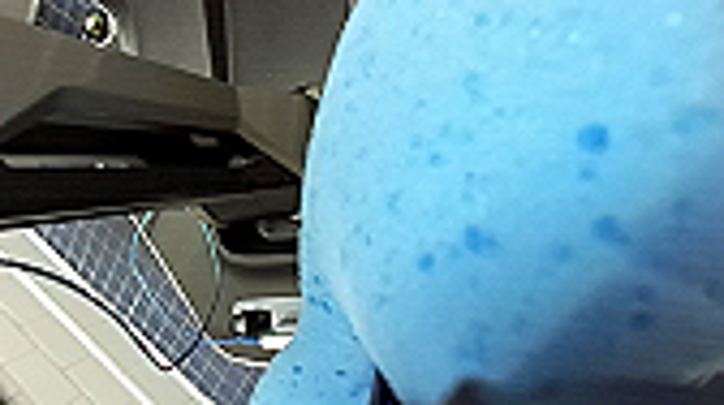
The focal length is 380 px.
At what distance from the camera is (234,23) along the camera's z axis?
0.496 m

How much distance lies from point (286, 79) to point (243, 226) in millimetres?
190

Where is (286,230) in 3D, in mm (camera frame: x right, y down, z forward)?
(-81, 31, 471)

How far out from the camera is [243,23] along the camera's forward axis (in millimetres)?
491

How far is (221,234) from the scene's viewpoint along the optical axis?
447 mm

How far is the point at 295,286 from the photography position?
17.32 inches

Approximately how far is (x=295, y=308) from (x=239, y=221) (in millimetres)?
122

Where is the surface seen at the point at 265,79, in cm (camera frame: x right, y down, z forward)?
(-11.0, -16.0, 47.6)

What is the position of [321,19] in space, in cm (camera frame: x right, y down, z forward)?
(-3.6, -22.0, 44.2)

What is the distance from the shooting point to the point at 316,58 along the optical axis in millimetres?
446

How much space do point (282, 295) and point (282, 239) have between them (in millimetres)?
68

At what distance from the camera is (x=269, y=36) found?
47.3cm

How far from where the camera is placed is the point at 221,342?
0.480m

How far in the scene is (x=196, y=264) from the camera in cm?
49.3

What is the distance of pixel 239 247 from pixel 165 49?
0.937 feet

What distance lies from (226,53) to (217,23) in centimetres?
3.9

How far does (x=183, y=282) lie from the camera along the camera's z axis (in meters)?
0.506
